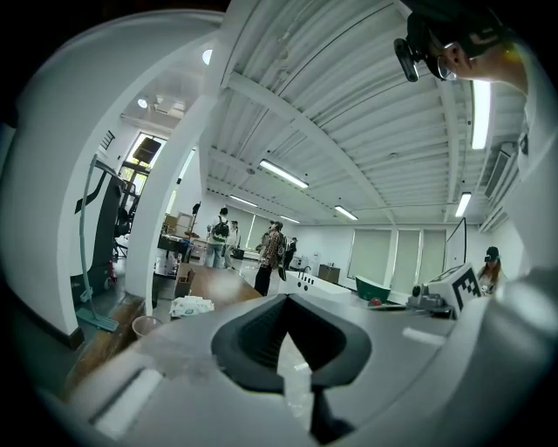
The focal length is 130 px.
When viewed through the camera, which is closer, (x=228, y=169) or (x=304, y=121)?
(x=304, y=121)

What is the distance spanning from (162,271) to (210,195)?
184.57 inches

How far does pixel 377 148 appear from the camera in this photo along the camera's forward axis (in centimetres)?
160.6

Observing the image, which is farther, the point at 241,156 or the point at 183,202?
the point at 183,202

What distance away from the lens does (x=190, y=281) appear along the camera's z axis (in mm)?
573

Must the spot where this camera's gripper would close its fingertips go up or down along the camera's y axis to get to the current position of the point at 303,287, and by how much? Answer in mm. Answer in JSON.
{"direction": "down", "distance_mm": 1115}

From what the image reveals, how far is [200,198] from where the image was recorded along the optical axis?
523.7 cm

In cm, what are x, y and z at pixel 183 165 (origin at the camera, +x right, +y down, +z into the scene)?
(-107.7, -67.0, 116.4)

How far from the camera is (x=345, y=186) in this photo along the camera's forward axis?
2.915m

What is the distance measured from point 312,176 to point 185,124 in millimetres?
2593

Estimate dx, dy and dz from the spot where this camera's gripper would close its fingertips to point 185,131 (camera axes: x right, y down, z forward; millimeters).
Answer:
(-1018, -1047, 898)

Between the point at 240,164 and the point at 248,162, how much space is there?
0.711 ft

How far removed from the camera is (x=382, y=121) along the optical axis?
3.850 feet

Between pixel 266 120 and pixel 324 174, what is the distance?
63.84 inches

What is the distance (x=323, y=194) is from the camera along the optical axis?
142.11 inches

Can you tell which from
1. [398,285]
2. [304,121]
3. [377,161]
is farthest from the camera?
[398,285]

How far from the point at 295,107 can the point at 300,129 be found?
305mm

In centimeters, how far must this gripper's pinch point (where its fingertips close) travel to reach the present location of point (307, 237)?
643.8

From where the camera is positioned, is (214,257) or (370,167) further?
(214,257)

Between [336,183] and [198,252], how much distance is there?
5067mm

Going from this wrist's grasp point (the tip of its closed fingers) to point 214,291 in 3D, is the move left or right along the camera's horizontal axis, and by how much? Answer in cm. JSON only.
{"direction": "left", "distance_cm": 45.6}

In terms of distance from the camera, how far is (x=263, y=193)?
4602 millimetres

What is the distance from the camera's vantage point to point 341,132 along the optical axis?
158.5 centimetres

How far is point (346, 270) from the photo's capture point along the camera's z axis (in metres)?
4.702

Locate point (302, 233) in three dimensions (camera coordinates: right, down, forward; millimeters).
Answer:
(1047, 344, 6648)

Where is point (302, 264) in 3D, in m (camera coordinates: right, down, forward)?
(0.913, 1.733, 5.959)

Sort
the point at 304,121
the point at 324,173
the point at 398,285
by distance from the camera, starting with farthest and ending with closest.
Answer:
the point at 398,285 > the point at 324,173 > the point at 304,121
